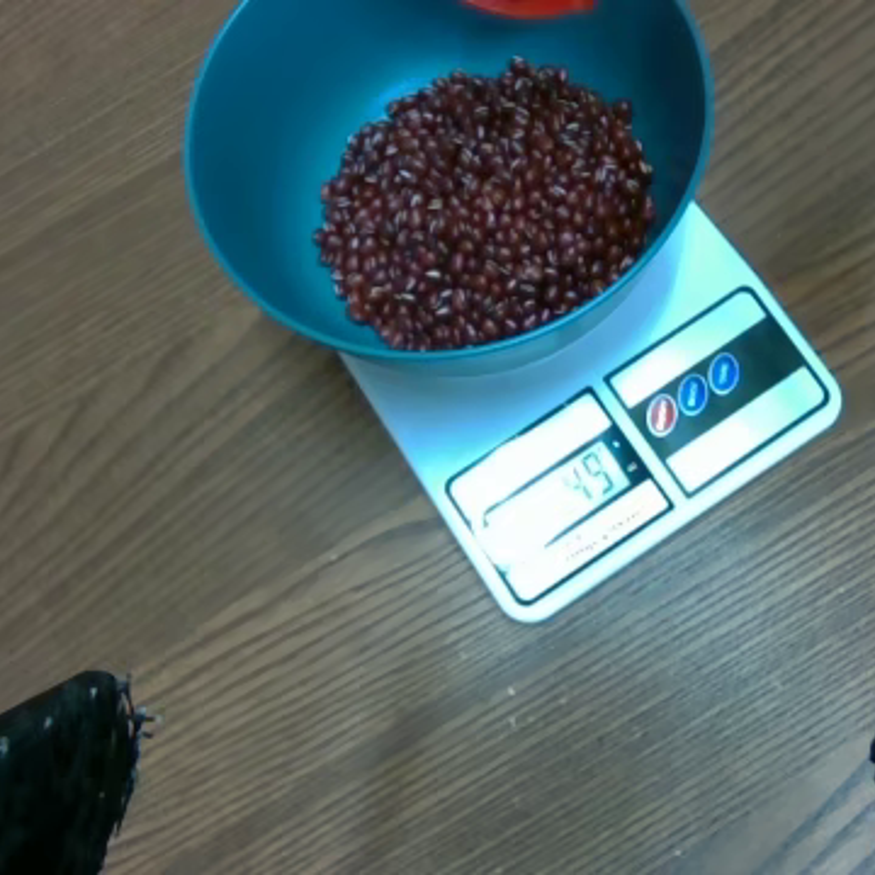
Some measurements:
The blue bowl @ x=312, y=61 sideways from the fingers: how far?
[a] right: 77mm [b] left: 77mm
[b]
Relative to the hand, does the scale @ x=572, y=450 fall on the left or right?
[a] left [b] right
[b]
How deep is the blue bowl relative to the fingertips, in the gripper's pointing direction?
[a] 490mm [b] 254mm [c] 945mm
[b]
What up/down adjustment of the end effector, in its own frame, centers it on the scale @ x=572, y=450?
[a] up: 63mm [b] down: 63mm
[b]
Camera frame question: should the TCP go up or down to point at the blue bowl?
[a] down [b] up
[b]
